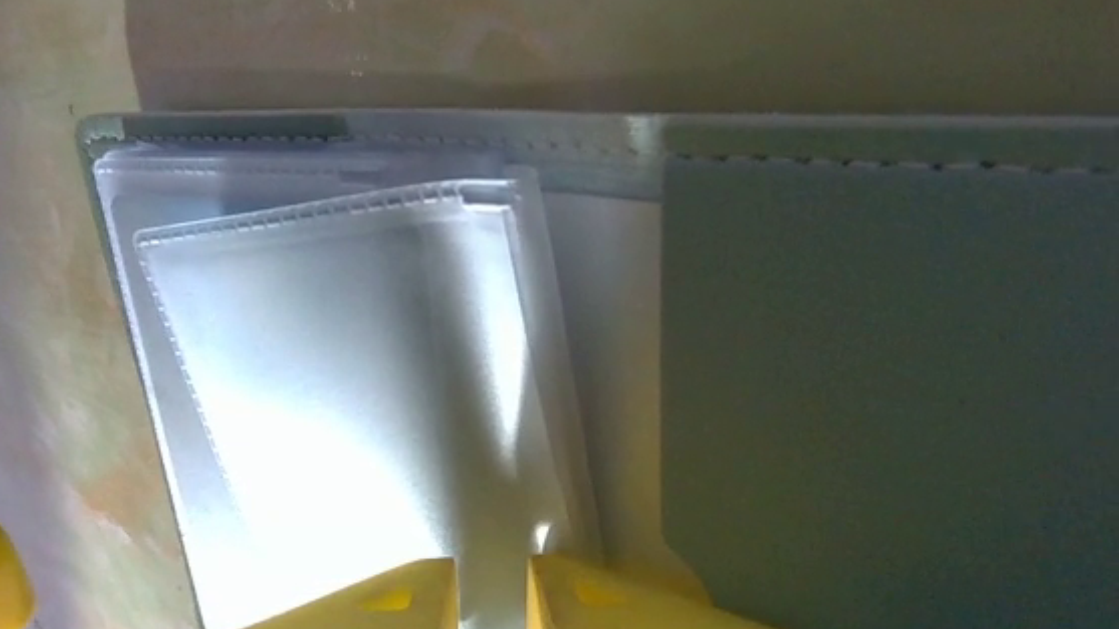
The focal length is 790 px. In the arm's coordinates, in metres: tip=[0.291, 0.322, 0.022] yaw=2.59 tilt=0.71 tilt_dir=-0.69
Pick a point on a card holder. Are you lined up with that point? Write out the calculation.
Card holder: at (878, 406)
Going straight down, the gripper lands at: (504, 586)
Offset right in the picture ≈ 0.036 m
Offset up in the picture ≈ 0.035 m
Picture right, in the arm's axes = (cos(yaw), sin(yaw)) = (cos(2.59), sin(2.59)) = (-0.852, 0.524)
Picture up, in the arm's axes = (-sin(yaw), cos(yaw)) = (-0.524, -0.852)
Move = offset right * picture right + offset up * picture up = 0.036 * (-0.852, 0.524) + 0.035 * (-0.524, -0.852) = (-0.049, -0.011) m
New position = tip + move = (0.291, 0.322) + (-0.049, -0.011) = (0.242, 0.311) m
Length of the move = sqrt((-0.049)^2 + (-0.011)^2) = 0.050 m
Lined up (within 0.02 m)? 0.050 >= 0.02, so no
